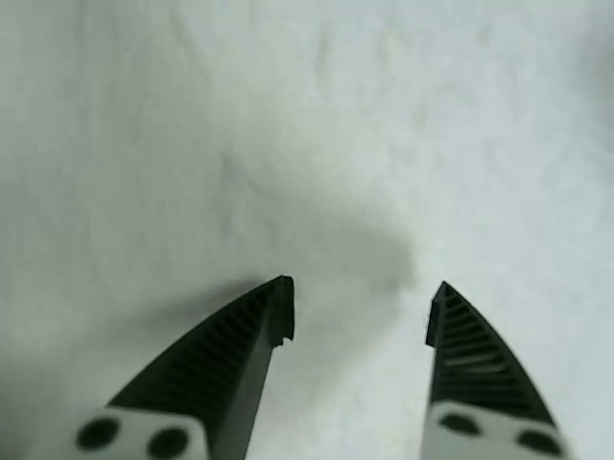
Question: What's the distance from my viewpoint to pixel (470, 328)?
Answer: about 103 mm

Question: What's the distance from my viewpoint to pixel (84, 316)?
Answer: about 124 mm

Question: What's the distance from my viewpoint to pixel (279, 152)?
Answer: about 129 mm

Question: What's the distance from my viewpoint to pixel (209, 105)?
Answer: about 126 mm

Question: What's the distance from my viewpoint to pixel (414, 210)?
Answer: about 136 mm

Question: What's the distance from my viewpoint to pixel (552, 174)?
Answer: about 142 mm

